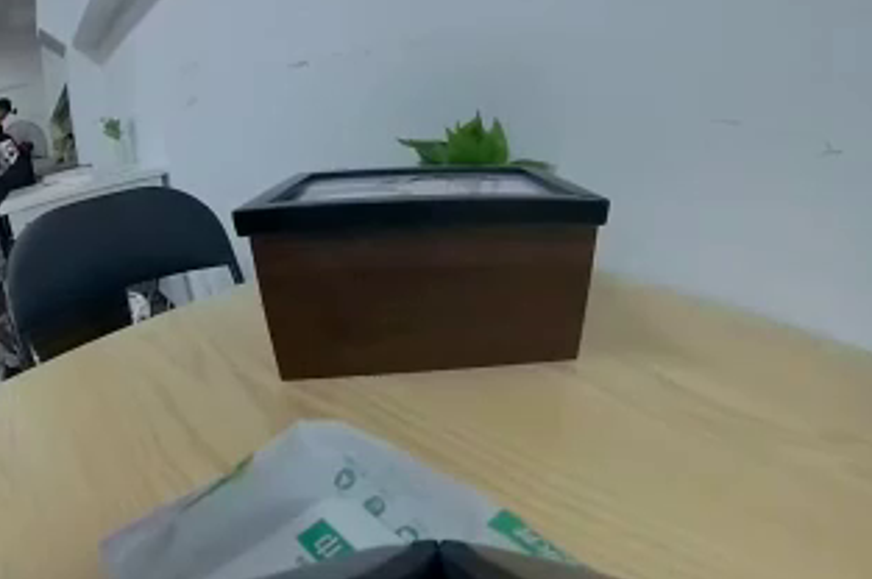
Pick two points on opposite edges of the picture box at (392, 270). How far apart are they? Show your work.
Real size ≈ 20.0 cm
Endpoints: (258, 279), (594, 257)
Apparent size = √((594 − 258)² + (279 − 257)²) = 337 px
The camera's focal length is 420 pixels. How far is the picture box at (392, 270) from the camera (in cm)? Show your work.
Depth = focal length × real size ÷ apparent size = 420 × 20.0 ÷ 337 = 24.9 cm
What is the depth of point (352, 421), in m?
0.232
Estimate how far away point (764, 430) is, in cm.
21.3
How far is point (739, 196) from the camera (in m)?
0.324
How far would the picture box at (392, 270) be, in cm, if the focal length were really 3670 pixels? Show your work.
Depth = focal length × real size ÷ apparent size = 3670 × 20.0 ÷ 337 = 217.8 cm
